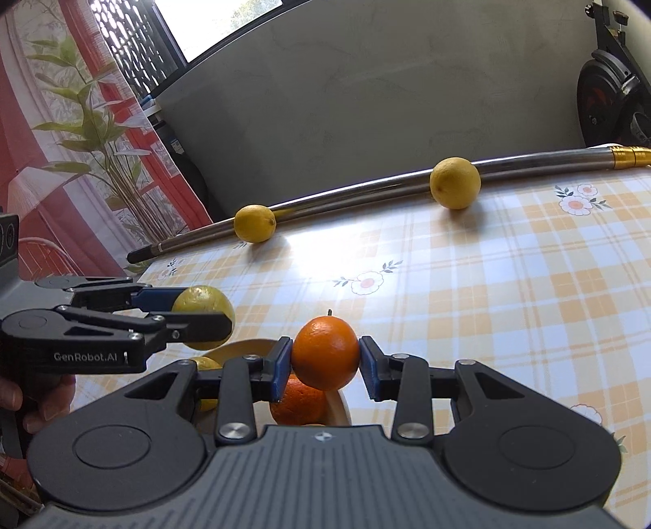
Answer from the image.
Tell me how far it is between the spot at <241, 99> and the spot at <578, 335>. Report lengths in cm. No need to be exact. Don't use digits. One hundred fifty-five centimetres.
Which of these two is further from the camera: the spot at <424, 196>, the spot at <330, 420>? The spot at <424, 196>.
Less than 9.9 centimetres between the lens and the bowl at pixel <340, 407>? No.
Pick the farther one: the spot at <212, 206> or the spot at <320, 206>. The spot at <212, 206>.
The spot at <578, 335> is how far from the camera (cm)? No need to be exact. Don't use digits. Fifteen centimetres.
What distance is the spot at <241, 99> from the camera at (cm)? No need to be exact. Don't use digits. One hundred twenty-nine centimetres.
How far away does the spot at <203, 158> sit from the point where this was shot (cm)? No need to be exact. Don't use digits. One hundred fifty-eight centimetres.
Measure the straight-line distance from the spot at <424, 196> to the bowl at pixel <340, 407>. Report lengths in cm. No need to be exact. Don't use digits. Twenty-eight centimetres.
